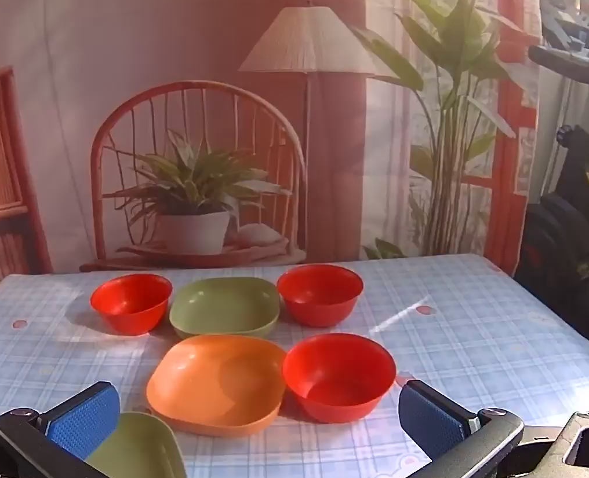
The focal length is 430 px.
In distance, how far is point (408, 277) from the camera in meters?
0.702

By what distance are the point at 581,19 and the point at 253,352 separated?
104.7 cm

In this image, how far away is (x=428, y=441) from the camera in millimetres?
105

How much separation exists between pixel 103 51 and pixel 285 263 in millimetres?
554

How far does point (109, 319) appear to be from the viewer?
53.2cm

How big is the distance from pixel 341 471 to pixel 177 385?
21.0 centimetres

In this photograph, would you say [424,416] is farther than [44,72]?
No

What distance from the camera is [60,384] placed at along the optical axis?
458mm

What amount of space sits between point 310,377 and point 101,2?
710 millimetres

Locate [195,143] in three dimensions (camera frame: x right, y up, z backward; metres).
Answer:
(-0.179, 0.178, -0.770)

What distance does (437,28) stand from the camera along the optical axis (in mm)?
722

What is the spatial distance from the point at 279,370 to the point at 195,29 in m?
0.583

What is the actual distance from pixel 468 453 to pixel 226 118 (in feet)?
2.458

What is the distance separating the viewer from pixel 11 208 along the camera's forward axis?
2.502 ft

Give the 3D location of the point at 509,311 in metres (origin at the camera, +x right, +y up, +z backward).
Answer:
(0.332, -0.103, -0.602)

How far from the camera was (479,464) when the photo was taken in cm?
6.8

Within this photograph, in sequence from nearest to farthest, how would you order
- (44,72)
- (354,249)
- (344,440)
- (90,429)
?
(90,429) < (344,440) < (44,72) < (354,249)

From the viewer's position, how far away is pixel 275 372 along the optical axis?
472 mm

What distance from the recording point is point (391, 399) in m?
0.448

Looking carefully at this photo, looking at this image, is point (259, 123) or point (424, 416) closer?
point (424, 416)

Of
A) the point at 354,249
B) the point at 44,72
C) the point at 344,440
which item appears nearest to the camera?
the point at 344,440

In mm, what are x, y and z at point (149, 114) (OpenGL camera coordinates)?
(-259, 232, -737)

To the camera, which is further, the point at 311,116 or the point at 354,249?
the point at 354,249
